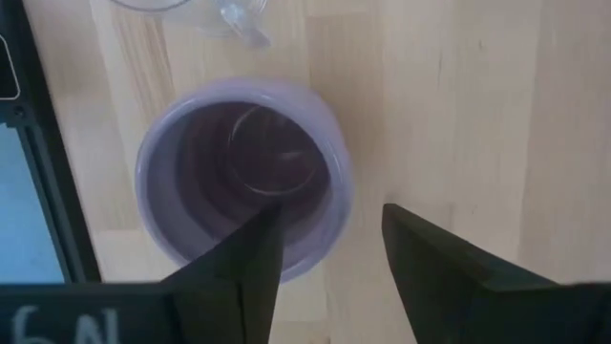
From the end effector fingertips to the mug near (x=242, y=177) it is 113 mm.
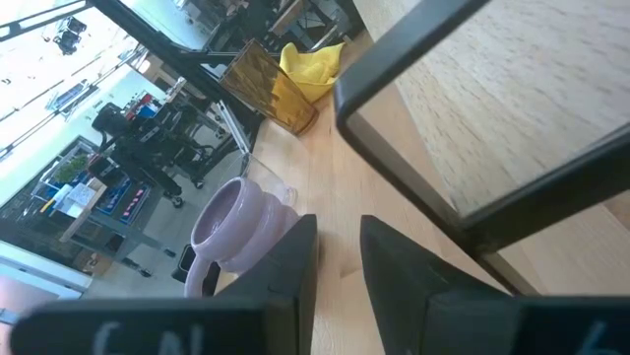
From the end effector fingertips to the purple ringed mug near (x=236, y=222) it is 189 mm.
